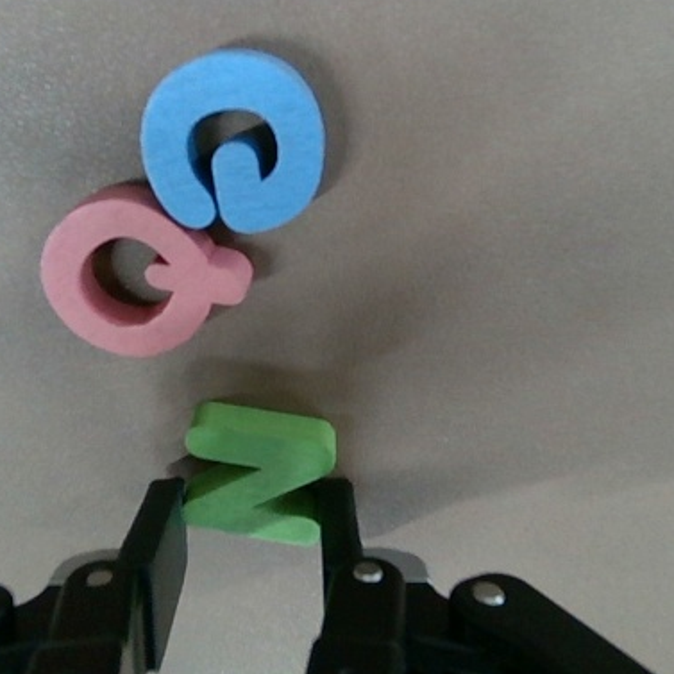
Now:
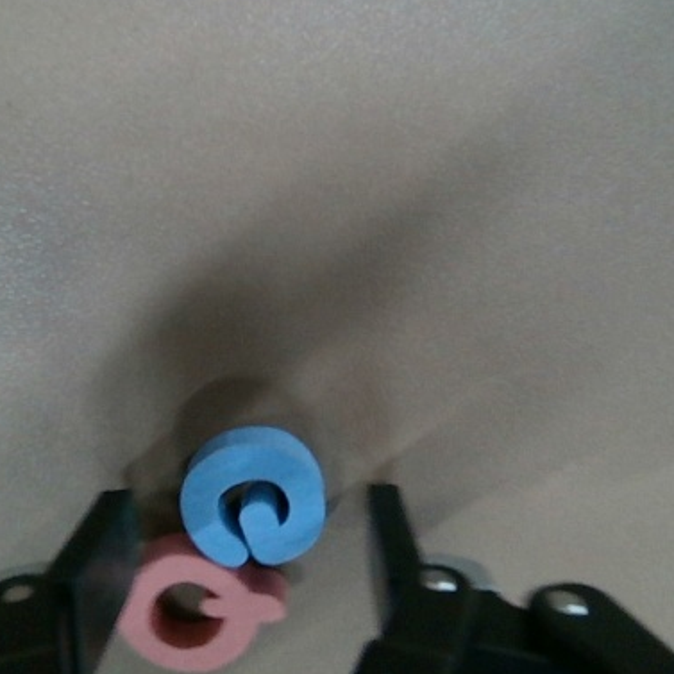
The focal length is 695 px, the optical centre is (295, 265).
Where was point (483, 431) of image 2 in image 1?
[538, 109]
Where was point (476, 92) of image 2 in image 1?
out of view
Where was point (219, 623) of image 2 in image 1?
[164, 302]
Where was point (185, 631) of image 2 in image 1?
[123, 310]
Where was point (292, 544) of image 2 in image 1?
[272, 209]
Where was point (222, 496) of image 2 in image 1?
[195, 126]
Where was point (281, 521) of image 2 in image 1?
[264, 174]
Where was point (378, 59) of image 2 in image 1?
out of view
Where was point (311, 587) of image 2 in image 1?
[283, 286]
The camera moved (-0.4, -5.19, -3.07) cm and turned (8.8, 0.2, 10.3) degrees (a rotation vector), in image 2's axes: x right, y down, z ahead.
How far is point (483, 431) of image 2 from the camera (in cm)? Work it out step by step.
In image 1: (538, 109)
Lens distortion: small
Corrected for the turn = (538, 109) rotated by (-8.8, -0.2, -10.3) degrees = (507, 179)
Shift in y = 179 - 431 = -252 px
Pixels from centre = 179 - 265 = -86 px
Depth = (focal length * move down - pixels from centre * move ahead) / shift = (695 * (-5.19) - (-86) * (-3.07)) / (-252) = (-3607.05 - 264.02) / (-252) = -3871.07 / (-252) = 15.4 cm
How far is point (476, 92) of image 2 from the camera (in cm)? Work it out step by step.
In image 1: out of view, so can't triangulate
Depth by eye ~ 13.1 cm
